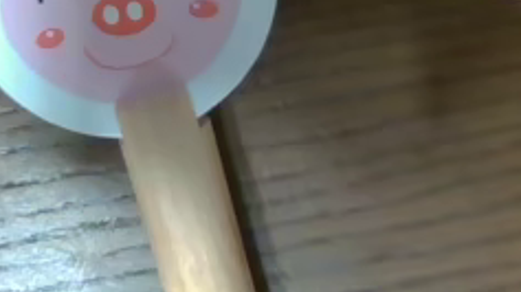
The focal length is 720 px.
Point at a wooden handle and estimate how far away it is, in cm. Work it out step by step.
Position in the image: (170, 148)
Opposite edges: (159, 271), (242, 249)
Apparent span = √((242 − 159)² + (271 − 249)²) = 86 px
True span ≈ 1.4 cm
Distance = focal length × true span / apparent span = 720 × 1.4 / 86 = 11.7 cm
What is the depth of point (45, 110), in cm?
11.3
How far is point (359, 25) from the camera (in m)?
0.12
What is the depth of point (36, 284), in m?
0.13
